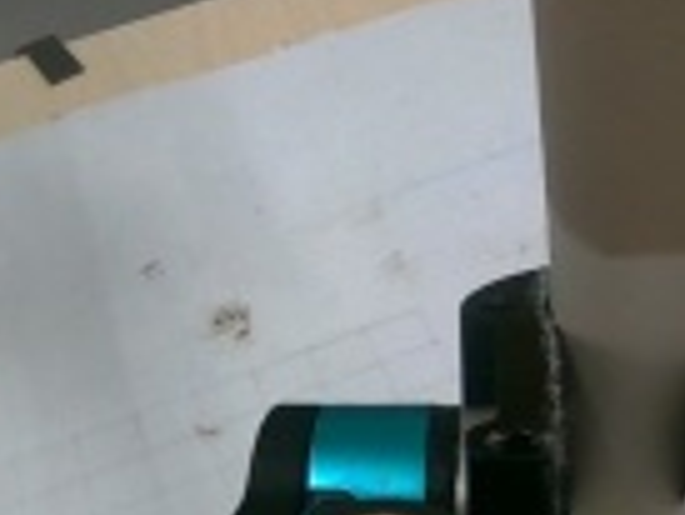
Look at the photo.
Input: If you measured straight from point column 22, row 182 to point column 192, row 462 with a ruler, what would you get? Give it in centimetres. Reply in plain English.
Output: The estimated distance from point column 192, row 462 to point column 22, row 182 is 20.1 centimetres.
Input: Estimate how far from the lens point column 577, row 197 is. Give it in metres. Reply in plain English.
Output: The range from the camera to point column 577, row 197 is 0.081 metres.
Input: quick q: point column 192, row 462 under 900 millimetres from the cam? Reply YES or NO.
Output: YES
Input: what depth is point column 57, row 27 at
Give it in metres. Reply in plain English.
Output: Point column 57, row 27 is at a depth of 1.960 metres.
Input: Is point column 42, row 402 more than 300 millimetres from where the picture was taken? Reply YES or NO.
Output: YES
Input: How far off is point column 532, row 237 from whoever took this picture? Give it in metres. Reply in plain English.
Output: Point column 532, row 237 sits 0.471 metres from the camera.
